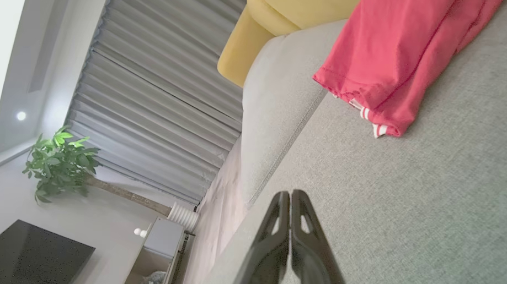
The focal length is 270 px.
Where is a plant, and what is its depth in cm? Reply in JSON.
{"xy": [60, 162], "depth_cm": 279.8}
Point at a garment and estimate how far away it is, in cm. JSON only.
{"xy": [409, 30], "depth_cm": 20.4}
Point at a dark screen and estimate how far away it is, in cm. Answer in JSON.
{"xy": [0, 283], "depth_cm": 188.7}
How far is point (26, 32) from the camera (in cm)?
239.4
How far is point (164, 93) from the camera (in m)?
3.483
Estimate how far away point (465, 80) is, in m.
0.182
